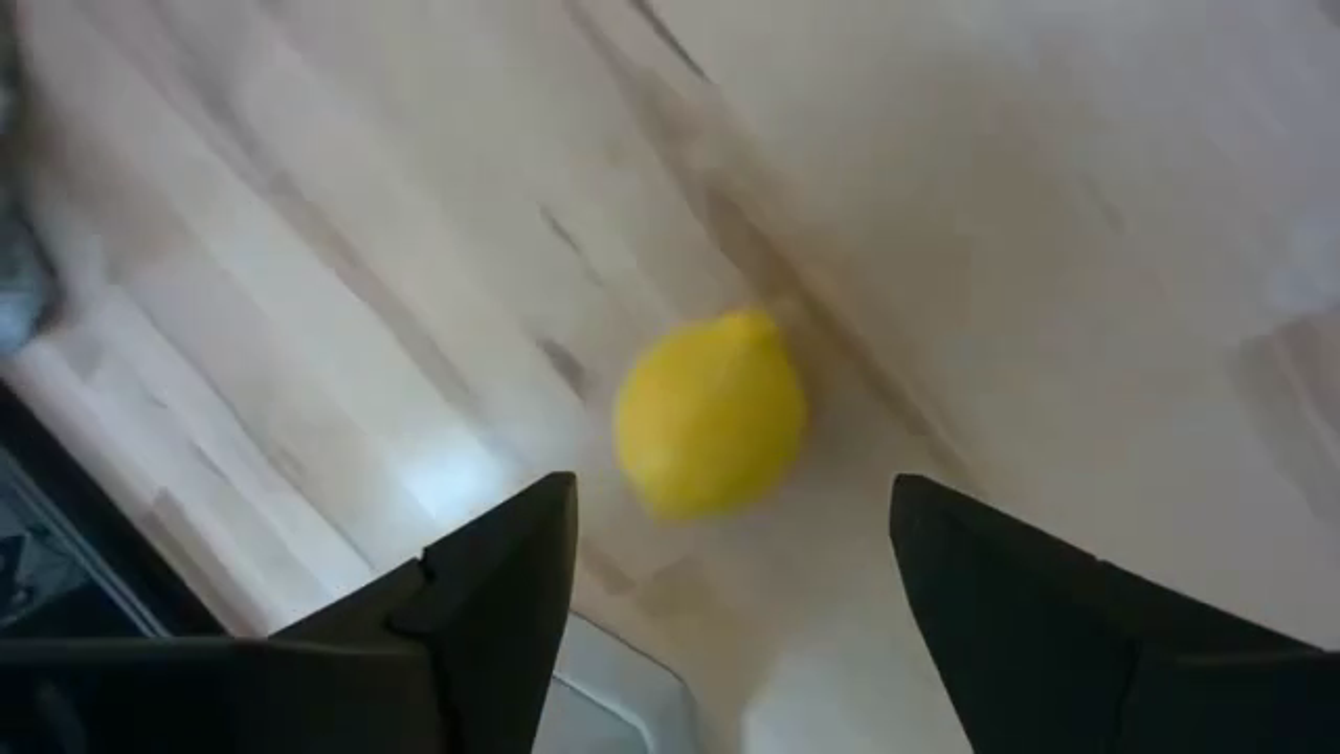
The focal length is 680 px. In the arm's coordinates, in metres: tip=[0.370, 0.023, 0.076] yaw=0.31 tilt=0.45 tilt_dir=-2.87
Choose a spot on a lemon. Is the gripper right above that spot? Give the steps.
Lemon: at (712, 411)
Going straight down, the gripper lands at: (841, 374)
Gap right in the picture ≈ -0.022 m
Gap up in the picture ≈ -0.003 m
Picture right, in the arm's axes = (cos(yaw), sin(yaw)) = (cos(0.31), sin(0.31)) = (0.952, 0.305)
Picture up, in the arm's axes = (-sin(yaw), cos(yaw)) = (-0.305, 0.952)
Move = gap right * picture right + gap up * picture up = -0.022 * (0.952, 0.305) + (-0.003) * (-0.305, 0.952) = (-0.020, -0.010) m
Target = tip + move = (0.370, 0.023) + (-0.020, -0.010) = (0.350, 0.013) m
Distance to move = sqrt((-0.020)^2 + (-0.010)^2) = 0.022 m
Lined up (within 0.02 m)? 0.022 >= 0.02, so no
